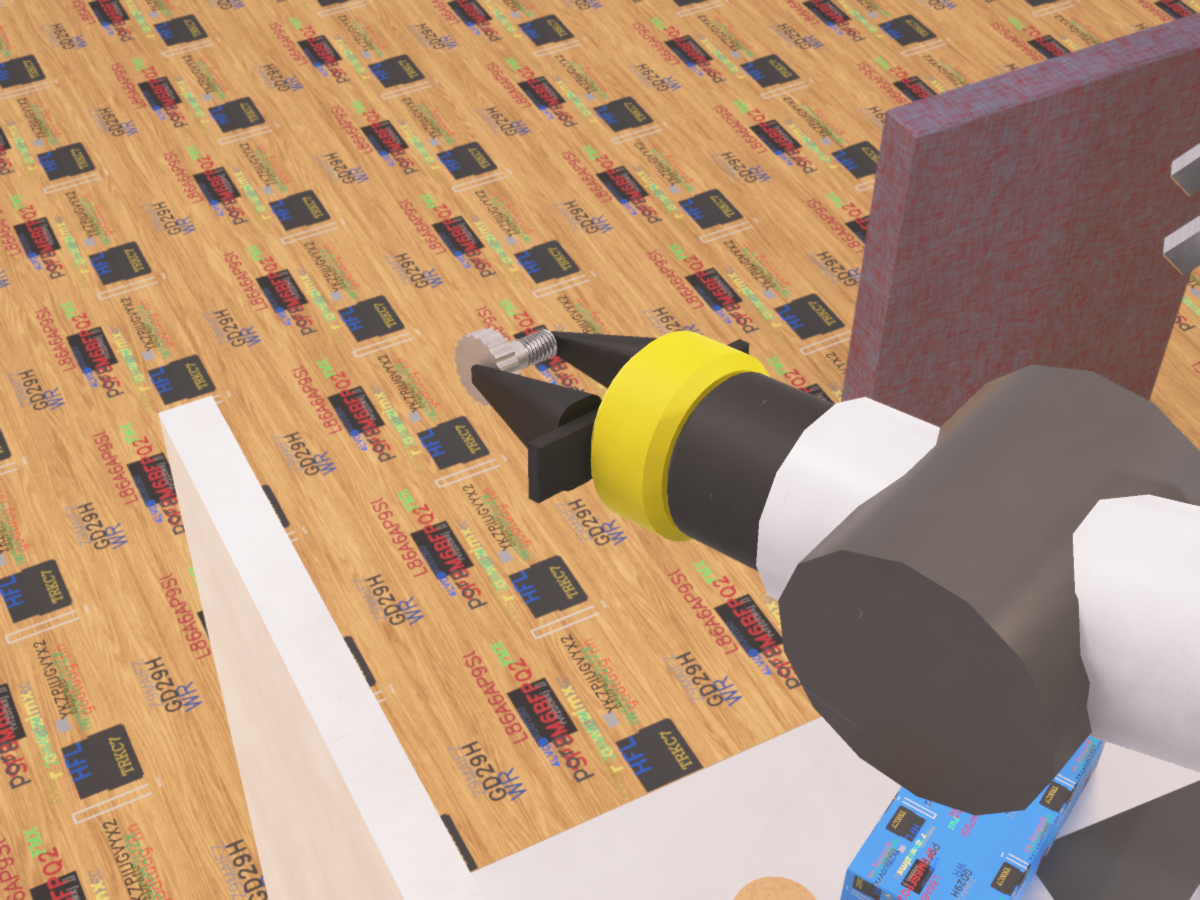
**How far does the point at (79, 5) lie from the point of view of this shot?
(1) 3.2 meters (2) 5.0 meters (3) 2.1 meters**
(1) 3.2 meters

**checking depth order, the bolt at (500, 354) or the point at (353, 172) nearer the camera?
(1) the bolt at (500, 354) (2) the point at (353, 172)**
(1) the bolt at (500, 354)

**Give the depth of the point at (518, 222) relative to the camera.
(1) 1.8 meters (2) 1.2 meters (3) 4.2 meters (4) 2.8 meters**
(4) 2.8 meters

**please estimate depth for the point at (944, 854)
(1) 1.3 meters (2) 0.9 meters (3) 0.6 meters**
(2) 0.9 meters

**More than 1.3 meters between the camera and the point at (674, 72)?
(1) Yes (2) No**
(1) Yes

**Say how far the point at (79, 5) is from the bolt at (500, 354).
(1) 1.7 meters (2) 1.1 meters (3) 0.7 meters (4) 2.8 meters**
(4) 2.8 meters

